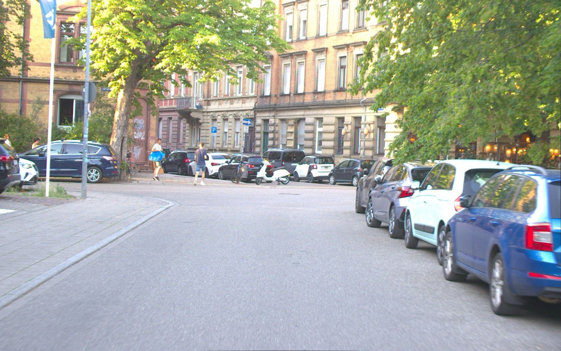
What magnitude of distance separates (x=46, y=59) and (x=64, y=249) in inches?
1505

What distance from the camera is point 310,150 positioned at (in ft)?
214

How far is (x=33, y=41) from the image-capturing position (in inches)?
1719

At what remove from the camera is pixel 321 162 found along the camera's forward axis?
56109mm

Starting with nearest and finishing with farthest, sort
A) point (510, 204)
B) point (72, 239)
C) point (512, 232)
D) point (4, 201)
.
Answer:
point (512, 232) → point (510, 204) → point (72, 239) → point (4, 201)

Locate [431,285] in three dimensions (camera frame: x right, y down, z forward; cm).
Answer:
(190, 140, 1244)

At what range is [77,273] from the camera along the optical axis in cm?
1252

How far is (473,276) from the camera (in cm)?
1229

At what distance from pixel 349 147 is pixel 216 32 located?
22550 millimetres

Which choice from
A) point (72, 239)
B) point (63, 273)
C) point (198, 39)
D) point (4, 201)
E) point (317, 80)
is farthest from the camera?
point (317, 80)

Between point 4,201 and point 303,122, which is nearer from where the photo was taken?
point 4,201

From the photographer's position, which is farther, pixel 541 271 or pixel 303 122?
pixel 303 122

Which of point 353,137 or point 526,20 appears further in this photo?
point 353,137

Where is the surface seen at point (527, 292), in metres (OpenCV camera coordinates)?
(2.34, 1.13, 9.39)

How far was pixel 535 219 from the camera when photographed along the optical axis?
939 centimetres

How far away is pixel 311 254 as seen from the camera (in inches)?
604

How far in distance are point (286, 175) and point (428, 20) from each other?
29.4 metres

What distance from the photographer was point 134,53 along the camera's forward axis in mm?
39052

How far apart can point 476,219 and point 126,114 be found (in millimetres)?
31858

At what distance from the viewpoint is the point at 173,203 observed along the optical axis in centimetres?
2821

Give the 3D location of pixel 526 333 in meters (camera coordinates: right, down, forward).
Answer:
(2.29, 1.48, 9.24)

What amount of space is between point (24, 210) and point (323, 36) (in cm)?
4386

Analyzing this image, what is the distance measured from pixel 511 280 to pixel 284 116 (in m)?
59.0
